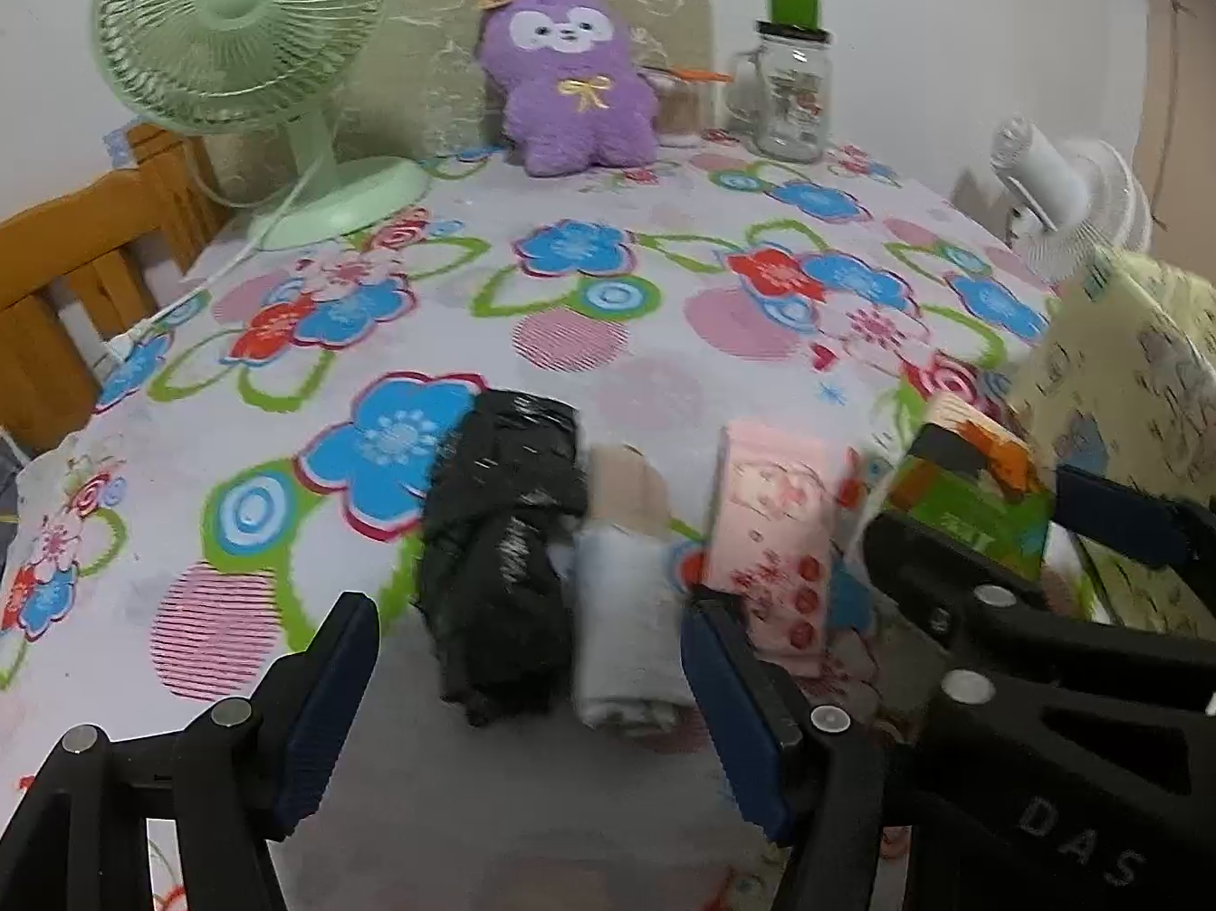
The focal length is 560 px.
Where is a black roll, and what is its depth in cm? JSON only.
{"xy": [502, 542], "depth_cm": 14.6}
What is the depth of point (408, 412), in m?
0.238
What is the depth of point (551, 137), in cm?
41.0
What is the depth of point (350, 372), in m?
0.264
